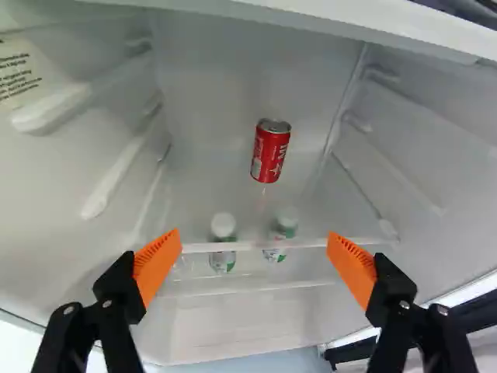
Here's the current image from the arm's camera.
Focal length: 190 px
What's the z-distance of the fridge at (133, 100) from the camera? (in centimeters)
about 24.5 cm
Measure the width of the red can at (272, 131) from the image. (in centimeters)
about 5.3 cm
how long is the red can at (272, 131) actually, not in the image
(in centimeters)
about 11.1 cm
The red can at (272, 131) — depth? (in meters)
about 0.289 m
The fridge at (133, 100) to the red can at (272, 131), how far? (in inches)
about 7.7 in
